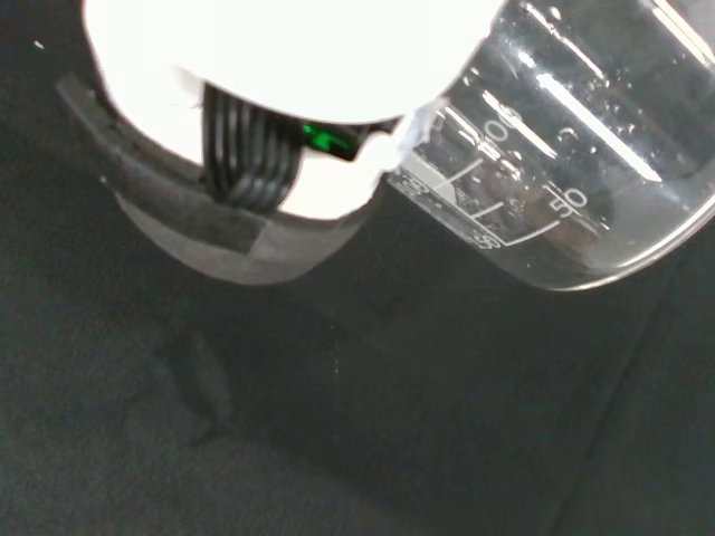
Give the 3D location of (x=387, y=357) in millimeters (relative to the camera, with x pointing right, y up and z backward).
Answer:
(12, -41, -315)

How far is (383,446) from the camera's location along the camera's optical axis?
0.318 meters

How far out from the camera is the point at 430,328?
0.324 meters

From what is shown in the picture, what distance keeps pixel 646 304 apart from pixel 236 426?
234 millimetres

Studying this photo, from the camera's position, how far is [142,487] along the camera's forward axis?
0.273 metres

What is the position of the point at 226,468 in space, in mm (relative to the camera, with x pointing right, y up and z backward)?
(-56, -84, -287)

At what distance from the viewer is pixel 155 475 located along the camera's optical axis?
0.275 metres

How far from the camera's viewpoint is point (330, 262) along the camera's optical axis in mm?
300

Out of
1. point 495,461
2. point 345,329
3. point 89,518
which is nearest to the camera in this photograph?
point 89,518

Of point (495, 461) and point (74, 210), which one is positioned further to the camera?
point (495, 461)

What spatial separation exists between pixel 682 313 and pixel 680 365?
1.20 inches

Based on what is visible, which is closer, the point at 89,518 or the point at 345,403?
the point at 89,518

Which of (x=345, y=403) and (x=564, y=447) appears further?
(x=564, y=447)

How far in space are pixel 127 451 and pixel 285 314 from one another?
0.082m

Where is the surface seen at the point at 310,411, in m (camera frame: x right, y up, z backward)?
(-0.022, -0.063, -0.301)

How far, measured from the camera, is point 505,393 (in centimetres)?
34.5

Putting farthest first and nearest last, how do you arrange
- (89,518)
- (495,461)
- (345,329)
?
(495,461)
(345,329)
(89,518)

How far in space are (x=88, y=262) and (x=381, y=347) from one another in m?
0.131

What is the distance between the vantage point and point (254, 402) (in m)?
0.290

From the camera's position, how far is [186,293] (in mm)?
275

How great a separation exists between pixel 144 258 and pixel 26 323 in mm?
48

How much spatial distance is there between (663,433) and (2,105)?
36.7 cm

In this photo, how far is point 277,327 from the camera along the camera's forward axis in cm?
29.2
